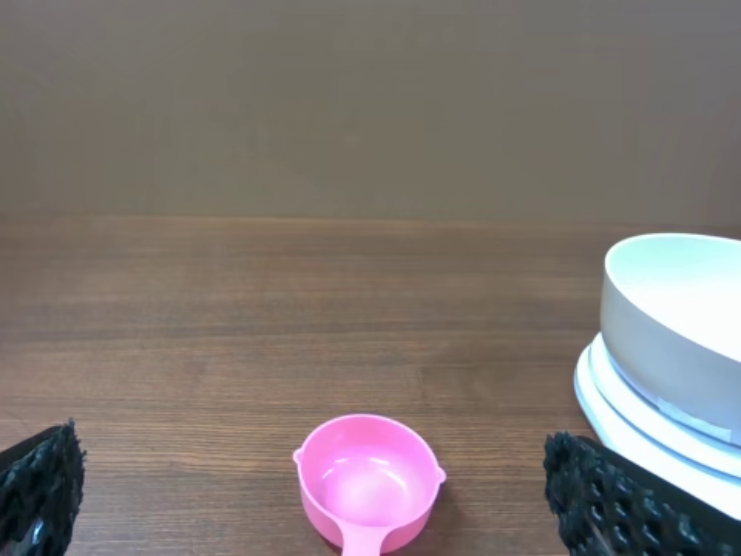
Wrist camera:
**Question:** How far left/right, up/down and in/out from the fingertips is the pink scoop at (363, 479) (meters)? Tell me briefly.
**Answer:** Looks like 0.022 m right, 0.158 m down and 0.137 m forward.

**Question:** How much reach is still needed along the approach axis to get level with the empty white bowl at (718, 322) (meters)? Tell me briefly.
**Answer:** Roughly 0.234 m ahead of the tips.

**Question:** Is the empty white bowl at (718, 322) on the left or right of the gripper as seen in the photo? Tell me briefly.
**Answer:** Right.

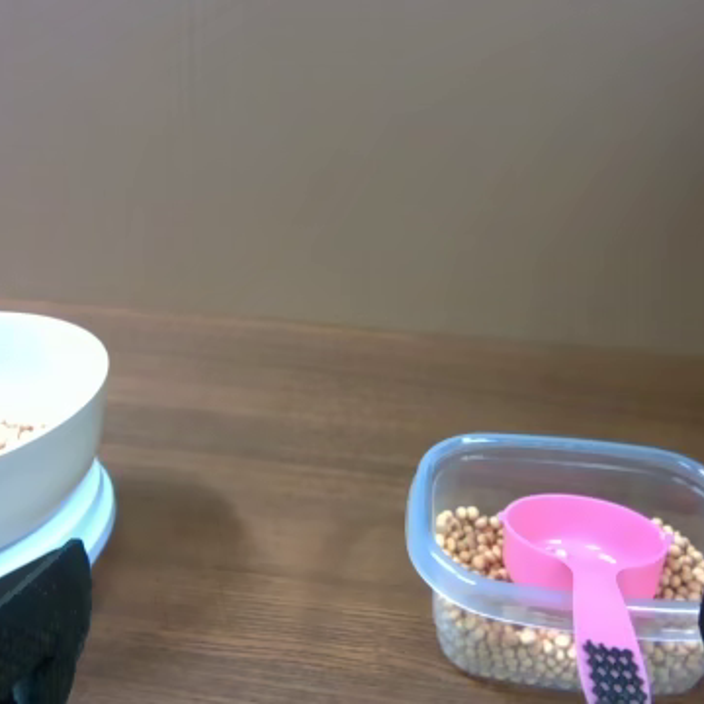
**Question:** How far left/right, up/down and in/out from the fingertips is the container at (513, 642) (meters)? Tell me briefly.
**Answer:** Looks like 0.047 m right, 0.147 m down and 0.116 m forward.

